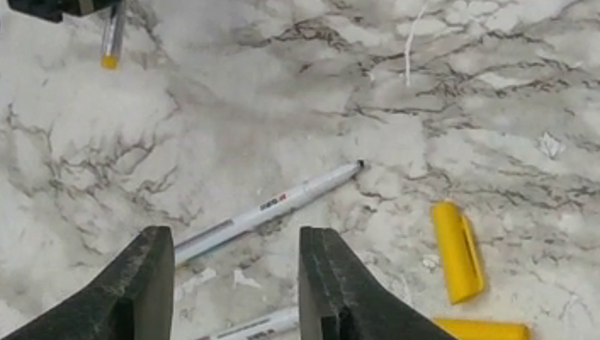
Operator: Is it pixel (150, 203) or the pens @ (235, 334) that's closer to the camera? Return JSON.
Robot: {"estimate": "pens @ (235, 334)"}
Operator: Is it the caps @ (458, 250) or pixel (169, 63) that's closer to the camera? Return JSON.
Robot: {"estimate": "caps @ (458, 250)"}
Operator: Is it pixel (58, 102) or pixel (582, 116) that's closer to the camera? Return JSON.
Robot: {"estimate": "pixel (582, 116)"}
